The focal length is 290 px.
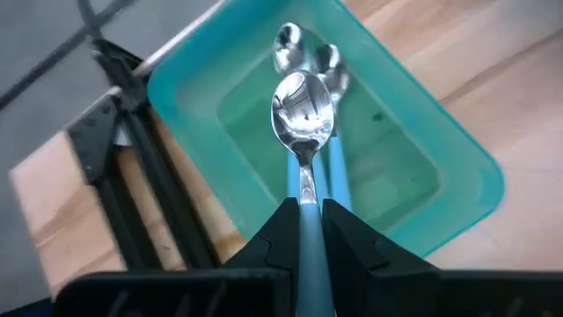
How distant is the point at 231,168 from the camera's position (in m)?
0.237

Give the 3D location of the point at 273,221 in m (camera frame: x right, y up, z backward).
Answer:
(-0.003, -0.018, -0.084)

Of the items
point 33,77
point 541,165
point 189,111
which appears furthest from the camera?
point 33,77

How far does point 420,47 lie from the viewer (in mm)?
206

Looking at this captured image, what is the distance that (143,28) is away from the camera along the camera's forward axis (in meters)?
1.338

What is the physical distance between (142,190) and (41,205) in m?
0.132

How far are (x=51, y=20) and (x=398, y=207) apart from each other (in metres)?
2.027

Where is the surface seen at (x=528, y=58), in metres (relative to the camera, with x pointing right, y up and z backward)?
(0.162, 0.068, -0.187)

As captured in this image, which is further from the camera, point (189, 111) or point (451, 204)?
point (189, 111)

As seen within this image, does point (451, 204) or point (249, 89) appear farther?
point (249, 89)

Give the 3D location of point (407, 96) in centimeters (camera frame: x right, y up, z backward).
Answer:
(9.0, 4.7, -20.6)

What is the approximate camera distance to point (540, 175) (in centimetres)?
18.2

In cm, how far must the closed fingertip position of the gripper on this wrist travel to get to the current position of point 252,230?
12.2

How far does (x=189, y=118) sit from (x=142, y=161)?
0.056m

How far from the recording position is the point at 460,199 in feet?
0.634

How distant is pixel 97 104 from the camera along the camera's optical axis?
255mm

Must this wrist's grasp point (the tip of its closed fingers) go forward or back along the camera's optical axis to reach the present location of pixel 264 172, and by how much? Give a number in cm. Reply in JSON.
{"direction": "forward", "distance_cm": 12.4}

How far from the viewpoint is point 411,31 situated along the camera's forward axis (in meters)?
0.208

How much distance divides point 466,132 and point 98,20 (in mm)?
1760

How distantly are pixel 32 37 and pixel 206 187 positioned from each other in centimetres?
198.0

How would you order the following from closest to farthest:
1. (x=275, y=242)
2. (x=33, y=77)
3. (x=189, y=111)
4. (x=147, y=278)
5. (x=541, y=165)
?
(x=147, y=278) < (x=275, y=242) < (x=541, y=165) < (x=189, y=111) < (x=33, y=77)

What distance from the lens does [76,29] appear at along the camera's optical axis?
1460 millimetres

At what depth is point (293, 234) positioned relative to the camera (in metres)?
0.076

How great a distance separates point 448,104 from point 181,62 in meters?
0.189

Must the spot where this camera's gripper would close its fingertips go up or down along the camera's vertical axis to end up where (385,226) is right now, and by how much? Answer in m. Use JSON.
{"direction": "down", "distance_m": 0.028}

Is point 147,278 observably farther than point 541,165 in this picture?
No

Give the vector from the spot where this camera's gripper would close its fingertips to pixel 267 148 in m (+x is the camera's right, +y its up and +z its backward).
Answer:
(-0.023, 0.029, -0.124)
